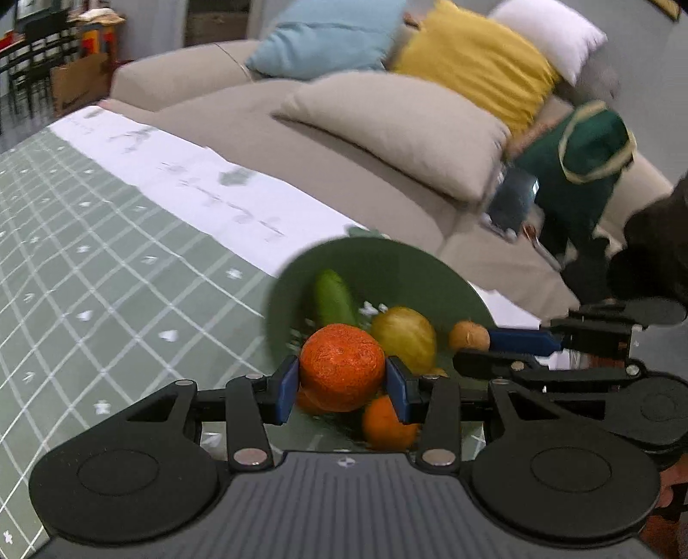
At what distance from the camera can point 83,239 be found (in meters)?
0.299

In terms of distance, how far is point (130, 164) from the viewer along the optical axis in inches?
16.21

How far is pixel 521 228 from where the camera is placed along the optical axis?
0.478 metres

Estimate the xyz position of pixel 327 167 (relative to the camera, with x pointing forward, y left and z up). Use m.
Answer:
(0.498, 0.031, 0.193)

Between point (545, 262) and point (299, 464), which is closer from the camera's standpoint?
point (299, 464)

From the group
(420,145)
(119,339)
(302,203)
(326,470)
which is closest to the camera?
(326,470)

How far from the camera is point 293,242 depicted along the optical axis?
0.374m

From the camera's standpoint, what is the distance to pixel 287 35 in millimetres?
760

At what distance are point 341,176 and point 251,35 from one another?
8.660 ft

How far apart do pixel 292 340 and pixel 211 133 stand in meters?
0.458

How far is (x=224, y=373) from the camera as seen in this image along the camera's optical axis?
10.00 inches

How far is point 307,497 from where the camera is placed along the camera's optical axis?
4.9 cm

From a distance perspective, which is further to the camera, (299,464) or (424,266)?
(424,266)

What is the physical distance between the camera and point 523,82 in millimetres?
615

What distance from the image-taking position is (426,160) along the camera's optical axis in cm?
47.4

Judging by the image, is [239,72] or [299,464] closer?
[299,464]

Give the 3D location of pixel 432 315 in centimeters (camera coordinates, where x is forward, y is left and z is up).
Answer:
(30.5, -8.5, -2.8)

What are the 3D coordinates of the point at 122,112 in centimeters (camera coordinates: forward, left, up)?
(54.9, 54.1, 42.2)

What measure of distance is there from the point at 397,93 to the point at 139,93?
2.142ft

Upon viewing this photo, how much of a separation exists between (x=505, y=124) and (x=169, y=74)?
2.950 ft

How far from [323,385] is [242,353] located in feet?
0.526

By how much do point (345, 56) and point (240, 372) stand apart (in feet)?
2.863

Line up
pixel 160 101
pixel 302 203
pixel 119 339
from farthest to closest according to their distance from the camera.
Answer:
pixel 160 101 → pixel 302 203 → pixel 119 339
